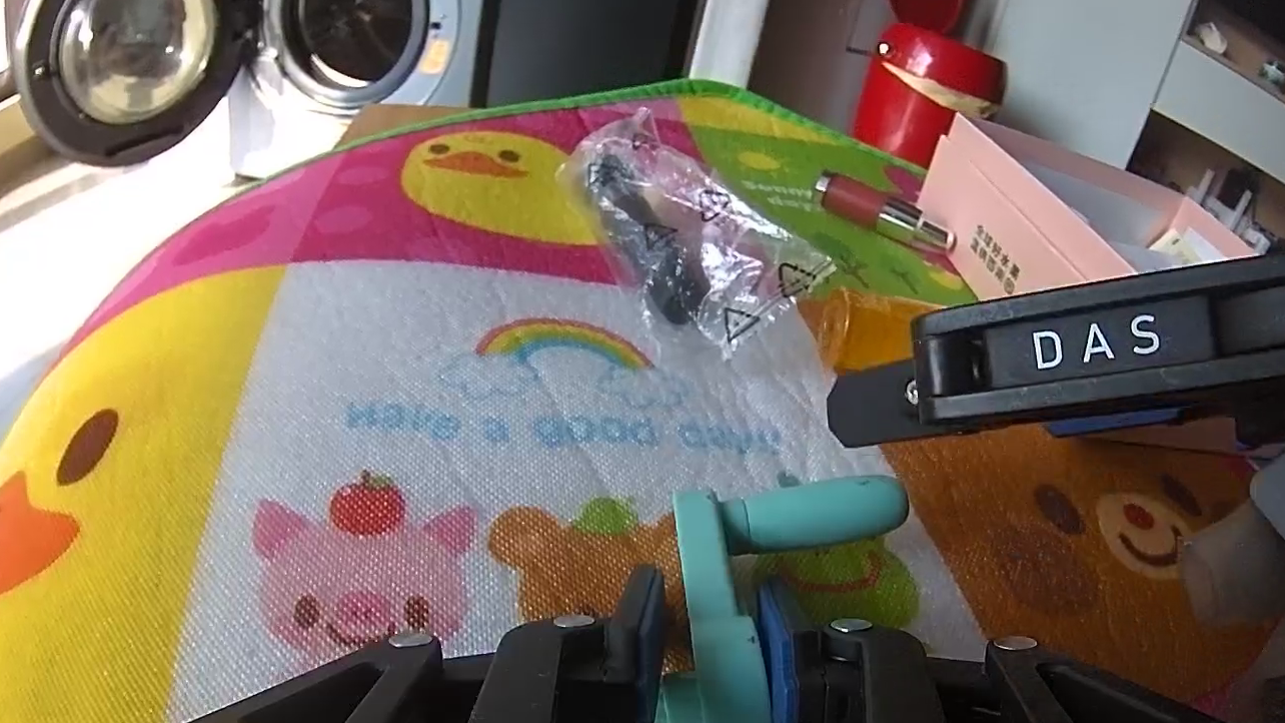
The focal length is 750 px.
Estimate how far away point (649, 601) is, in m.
0.123
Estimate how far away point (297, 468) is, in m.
0.169
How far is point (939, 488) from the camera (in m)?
0.228
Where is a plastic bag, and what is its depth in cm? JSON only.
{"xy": [710, 263], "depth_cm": 26.3}
